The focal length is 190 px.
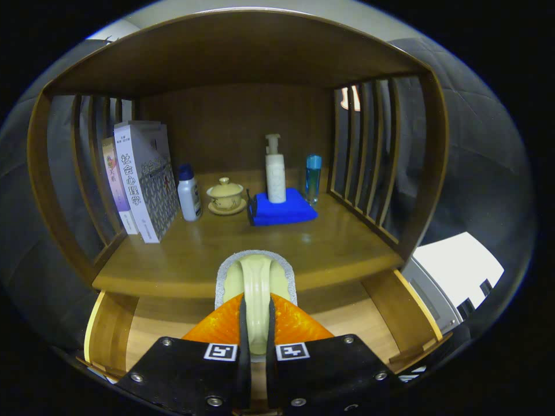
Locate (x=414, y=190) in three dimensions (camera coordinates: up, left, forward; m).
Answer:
(0.036, -0.240, 0.264)

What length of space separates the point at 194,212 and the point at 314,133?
0.384 meters

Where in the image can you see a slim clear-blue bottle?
(313,178)

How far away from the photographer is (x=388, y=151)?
0.975 ft

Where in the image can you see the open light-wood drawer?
[112, 329]

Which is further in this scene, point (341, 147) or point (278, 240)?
point (341, 147)

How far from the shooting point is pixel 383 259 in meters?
0.274

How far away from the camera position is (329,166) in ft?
1.742

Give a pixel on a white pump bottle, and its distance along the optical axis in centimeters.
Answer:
[276,170], 42.0 centimeters

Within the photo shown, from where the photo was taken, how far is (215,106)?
0.384 meters

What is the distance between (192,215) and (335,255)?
0.296 m

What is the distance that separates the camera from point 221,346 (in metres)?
0.060

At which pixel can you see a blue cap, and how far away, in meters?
[186,173], 0.338 meters

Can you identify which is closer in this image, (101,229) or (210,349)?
(210,349)

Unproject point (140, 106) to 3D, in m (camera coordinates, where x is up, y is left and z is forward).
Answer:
(0.313, 0.340, 0.323)

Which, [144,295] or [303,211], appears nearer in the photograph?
[144,295]

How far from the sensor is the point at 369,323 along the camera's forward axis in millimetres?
261

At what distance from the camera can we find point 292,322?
96 millimetres

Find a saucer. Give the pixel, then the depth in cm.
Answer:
[224,212], 40.1 cm

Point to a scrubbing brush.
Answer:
(256,277)

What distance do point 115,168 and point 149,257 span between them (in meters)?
0.203

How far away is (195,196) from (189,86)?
0.321 meters

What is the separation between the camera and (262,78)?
1.133 feet
